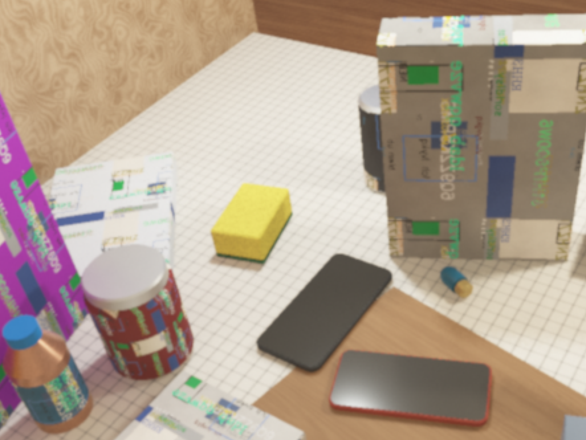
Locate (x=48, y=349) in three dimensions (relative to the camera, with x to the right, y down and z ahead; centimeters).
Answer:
(-21.6, 11.5, 69.6)

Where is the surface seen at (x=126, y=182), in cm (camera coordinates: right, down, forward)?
(-21.2, -4.8, 101.3)

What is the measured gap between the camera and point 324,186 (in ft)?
3.26

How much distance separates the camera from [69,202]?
39.12 inches

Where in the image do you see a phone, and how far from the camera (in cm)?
(412, 387), 71.2 cm

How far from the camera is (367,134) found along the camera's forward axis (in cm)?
91.9

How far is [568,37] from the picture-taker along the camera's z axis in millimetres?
681

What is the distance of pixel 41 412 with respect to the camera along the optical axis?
2.359ft

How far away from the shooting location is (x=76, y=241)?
3.046ft

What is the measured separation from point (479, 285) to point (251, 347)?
0.25 meters

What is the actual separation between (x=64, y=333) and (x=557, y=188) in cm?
53.5

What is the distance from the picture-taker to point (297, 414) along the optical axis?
2.350ft

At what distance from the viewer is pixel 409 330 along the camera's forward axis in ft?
2.56

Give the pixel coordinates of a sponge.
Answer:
(252, 223)
